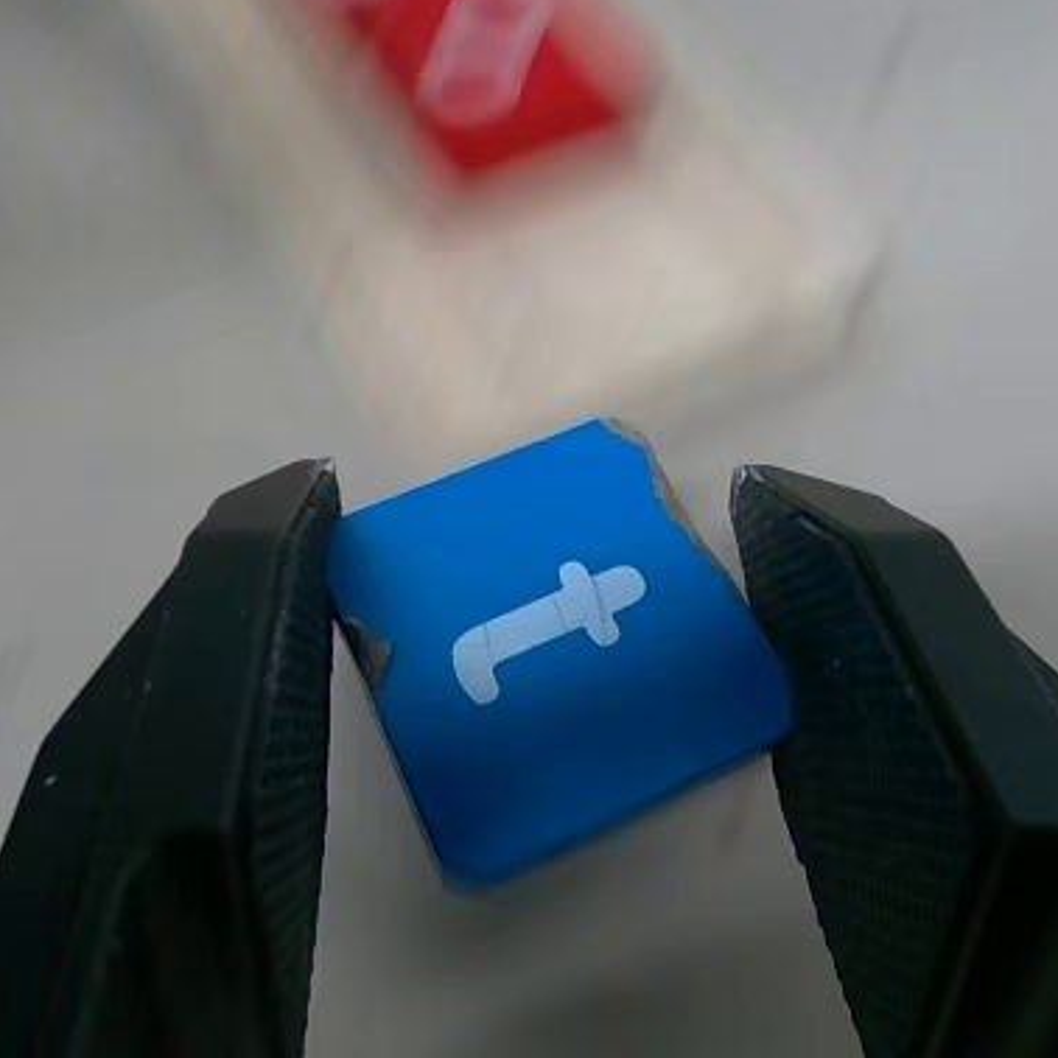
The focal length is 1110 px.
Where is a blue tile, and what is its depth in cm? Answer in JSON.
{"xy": [583, 667], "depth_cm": 8.9}
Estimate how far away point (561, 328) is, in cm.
13.1
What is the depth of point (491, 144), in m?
0.141
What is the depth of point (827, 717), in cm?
8.1
